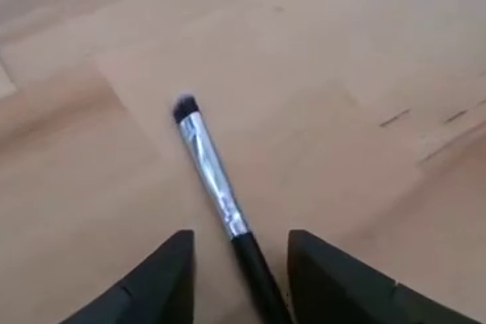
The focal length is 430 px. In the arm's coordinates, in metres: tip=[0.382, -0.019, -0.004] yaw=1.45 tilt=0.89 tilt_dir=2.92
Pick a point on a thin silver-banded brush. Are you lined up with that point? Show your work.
Thin silver-banded brush: pixel (222, 208)
Going straight down, the gripper lands at: (244, 254)
Offset right in the picture ≈ -0.006 m
Offset up in the picture ≈ 0.013 m
Picture right, in the arm's axes = (cos(yaw), sin(yaw)) = (cos(1.45), sin(1.45)) = (0.121, 0.993)
Picture up, in the arm's axes = (-sin(yaw), cos(yaw)) = (-0.993, 0.121)
Move = offset right * picture right + offset up * picture up = -0.006 * (0.121, 0.993) + 0.013 * (-0.993, 0.121) = (-0.014, -0.004) m
Target = tip + move = (0.382, -0.019) + (-0.014, -0.004) = (0.368, -0.023) m
Distance to move = sqrt((-0.014)^2 + (-0.004)^2) = 0.015 m
Lined up (within 0.02 m)? 0.015 < 0.02, so yes
